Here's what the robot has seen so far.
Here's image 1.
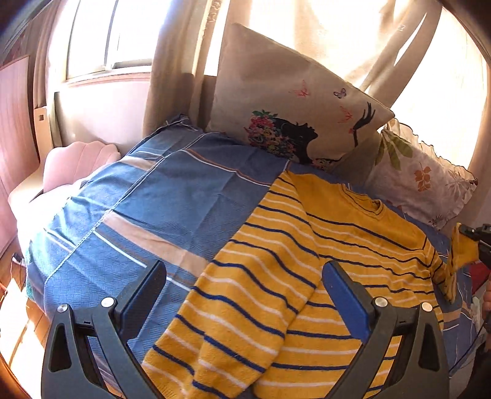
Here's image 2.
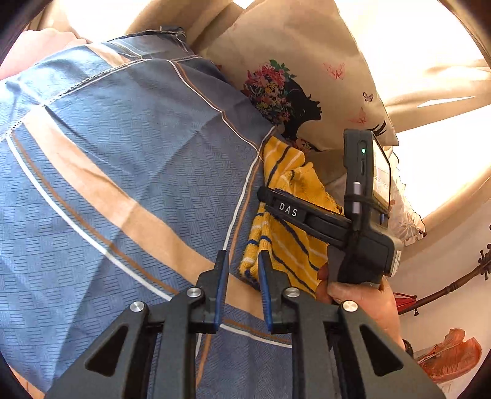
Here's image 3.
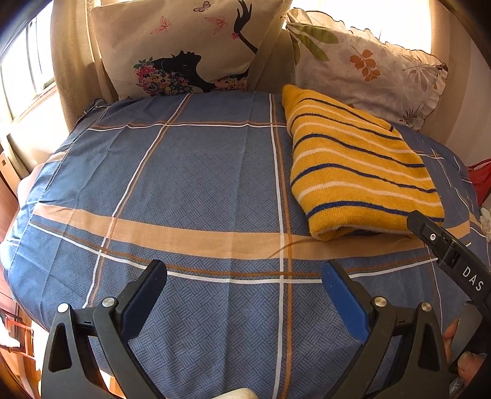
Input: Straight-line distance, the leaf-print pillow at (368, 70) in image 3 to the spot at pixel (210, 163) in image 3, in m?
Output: 0.41
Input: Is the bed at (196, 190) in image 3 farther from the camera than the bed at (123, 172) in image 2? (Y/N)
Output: Y.
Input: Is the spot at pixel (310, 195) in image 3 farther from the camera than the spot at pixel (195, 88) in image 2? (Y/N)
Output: N.
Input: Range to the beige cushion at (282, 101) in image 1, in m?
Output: 0.32
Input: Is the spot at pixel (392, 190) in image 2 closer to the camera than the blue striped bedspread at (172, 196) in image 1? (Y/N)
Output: N.
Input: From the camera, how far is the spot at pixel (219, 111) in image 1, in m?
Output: 0.40
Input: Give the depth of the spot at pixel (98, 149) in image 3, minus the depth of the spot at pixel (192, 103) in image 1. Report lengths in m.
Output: -0.21
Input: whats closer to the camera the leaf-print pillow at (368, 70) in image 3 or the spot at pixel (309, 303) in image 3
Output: spot at pixel (309, 303) in image 3
